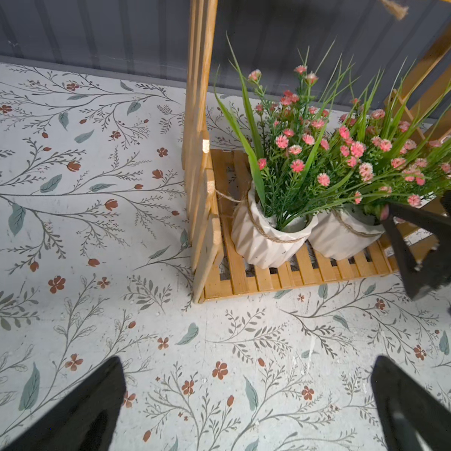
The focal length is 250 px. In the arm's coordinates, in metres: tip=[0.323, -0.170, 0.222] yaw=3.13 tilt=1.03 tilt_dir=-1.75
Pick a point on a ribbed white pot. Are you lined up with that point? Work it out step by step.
Ribbed white pot: at (265, 252)
Spot straight below the gripper: (193, 379)
Error right in the image ≈ 0.063 m
Error up in the image ≈ 0.116 m
Image right, in the arm's axes = (cos(yaw), sin(yaw)) = (cos(3.13), sin(3.13)) = (-1.000, 0.012)
Image up, in the arm's axes = (-sin(yaw), cos(yaw)) = (-0.012, -1.000)
Move = error right * image right + error up * image up = 0.063 * (-1.000, 0.012) + 0.116 * (-0.012, -1.000) = (-0.064, -0.115) m
New position = tip + move = (0.323, -0.170) + (-0.064, -0.115) = (0.259, -0.285) m
Distance to move = sqrt((-0.064)^2 + (-0.115)^2) = 0.132 m
Lined up (within 0.02 m)? 0.132 >= 0.02, so no
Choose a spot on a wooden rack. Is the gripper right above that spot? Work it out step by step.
Wooden rack: at (225, 287)
Spot straight below the gripper: (193, 379)
Error right in the image ≈ 0.026 m
Error up in the image ≈ 0.088 m
Image right, in the arm's axes = (cos(yaw), sin(yaw)) = (cos(3.13), sin(3.13)) = (-1.000, 0.012)
Image up, in the arm's axes = (-sin(yaw), cos(yaw)) = (-0.012, -1.000)
Move = error right * image right + error up * image up = 0.026 * (-1.000, 0.012) + 0.088 * (-0.012, -1.000) = (-0.027, -0.088) m
New position = tip + move = (0.323, -0.170) + (-0.027, -0.088) = (0.296, -0.258) m
Distance to move = sqrt((-0.027)^2 + (-0.088)^2) = 0.092 m
Lined up (within 0.02 m)? 0.092 >= 0.02, so no
